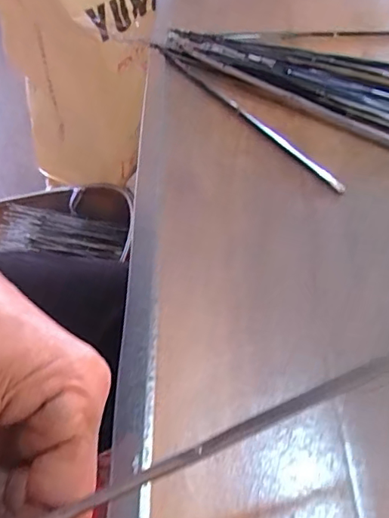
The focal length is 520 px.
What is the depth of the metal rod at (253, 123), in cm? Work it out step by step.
Opposite edges: (155, 43), (343, 193)
Physical span ≈ 16.2 cm
Span in pixels = √((343 - 155)² + (193 - 43)²) = 241 px
Distance from the camera = focal length · physical span / span in pixels = 520 · 16.2 / 241 = 35.0 cm
